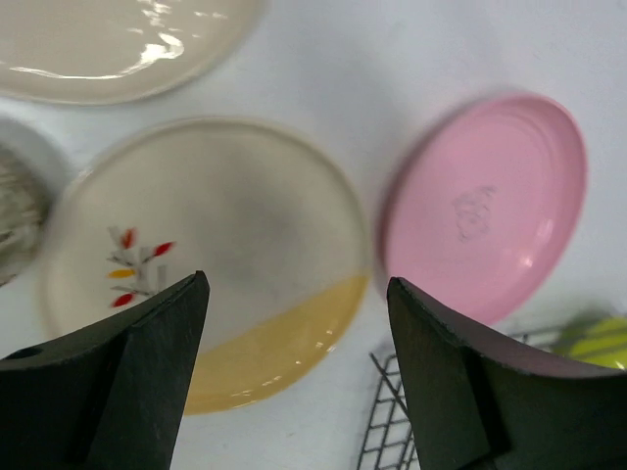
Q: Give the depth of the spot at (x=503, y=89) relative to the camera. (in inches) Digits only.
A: 11.3
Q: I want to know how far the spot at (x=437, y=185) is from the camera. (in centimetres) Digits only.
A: 29.2
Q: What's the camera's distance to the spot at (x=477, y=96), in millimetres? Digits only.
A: 279
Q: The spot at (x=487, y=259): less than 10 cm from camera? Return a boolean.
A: False
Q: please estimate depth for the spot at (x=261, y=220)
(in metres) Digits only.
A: 0.247
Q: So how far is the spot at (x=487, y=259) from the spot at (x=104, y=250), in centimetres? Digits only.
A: 30.3
